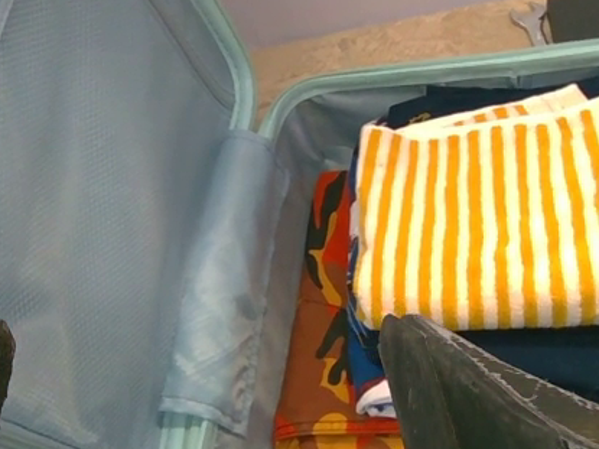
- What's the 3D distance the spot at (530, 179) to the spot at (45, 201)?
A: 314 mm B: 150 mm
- A: 314 mm
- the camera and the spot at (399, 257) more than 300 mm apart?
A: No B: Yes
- B: Yes
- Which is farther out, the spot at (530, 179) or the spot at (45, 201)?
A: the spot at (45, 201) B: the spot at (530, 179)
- B: the spot at (530, 179)
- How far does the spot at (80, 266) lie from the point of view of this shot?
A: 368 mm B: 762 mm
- A: 368 mm
